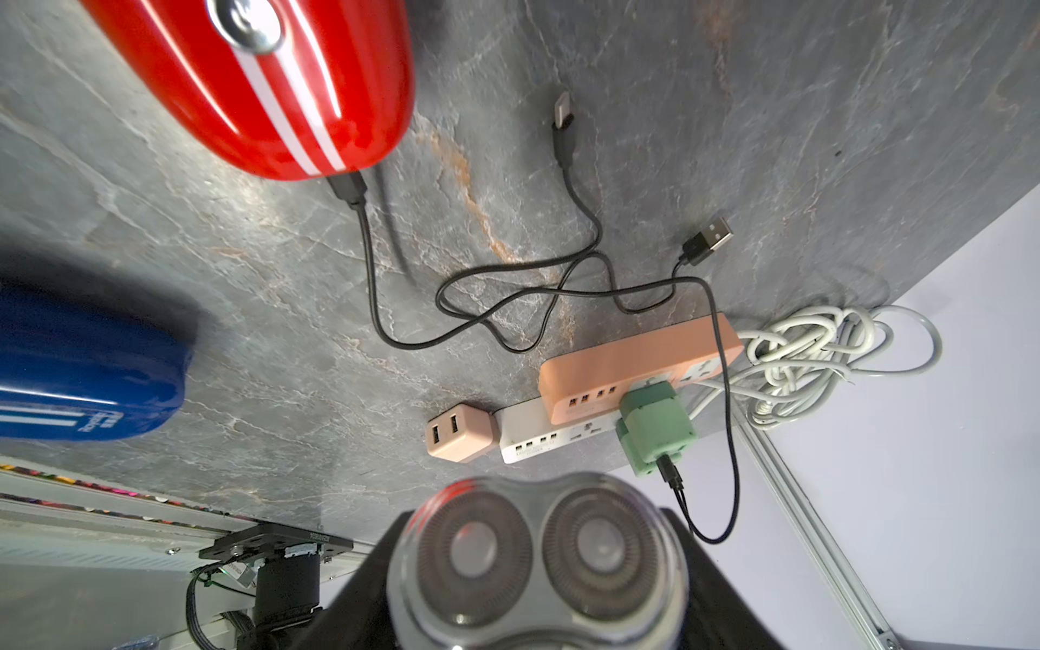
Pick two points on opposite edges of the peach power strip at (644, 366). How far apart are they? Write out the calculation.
Actual size: about 13.9 cm
Edge pixels: (541, 395), (716, 347)
Size in the image = sqrt((716 - 541)^2 + (395 - 347)^2) = 181 px
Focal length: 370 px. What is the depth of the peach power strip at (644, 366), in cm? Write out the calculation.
Distance = focal length * actual size / size in the image = 370 * 13.9 / 181 = 28.4 cm
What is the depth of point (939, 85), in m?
0.178
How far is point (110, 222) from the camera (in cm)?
11.5
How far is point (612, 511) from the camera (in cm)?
6.4
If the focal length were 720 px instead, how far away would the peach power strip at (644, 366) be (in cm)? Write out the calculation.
Distance = focal length * actual size / size in the image = 720 * 13.9 / 181 = 55.3 cm
